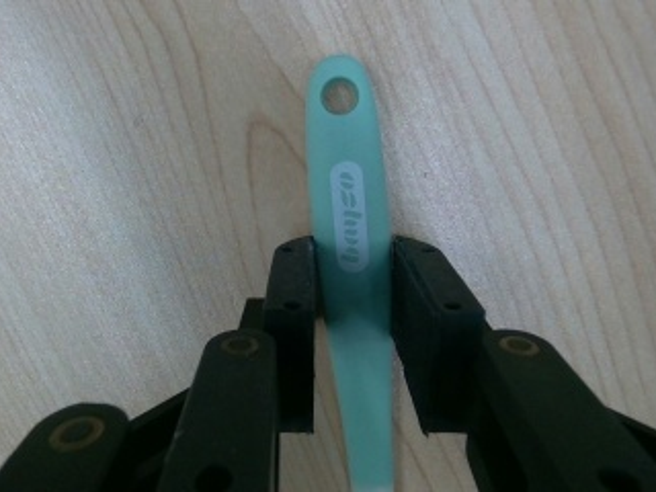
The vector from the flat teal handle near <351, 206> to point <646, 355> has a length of 86 mm.
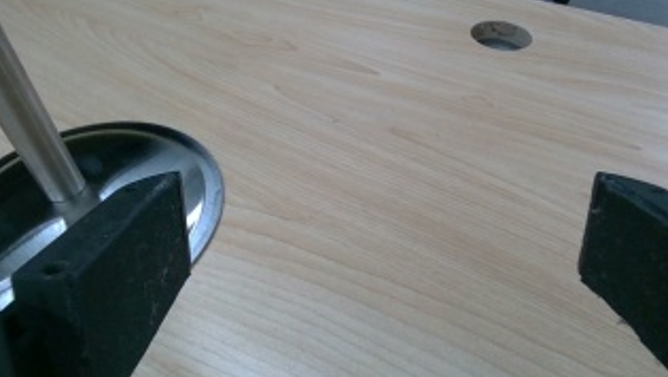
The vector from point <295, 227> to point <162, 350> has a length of 82 mm.
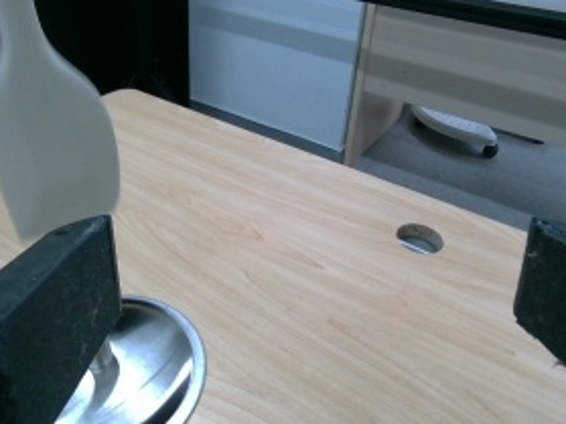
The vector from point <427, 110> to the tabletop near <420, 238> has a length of 1631 mm.
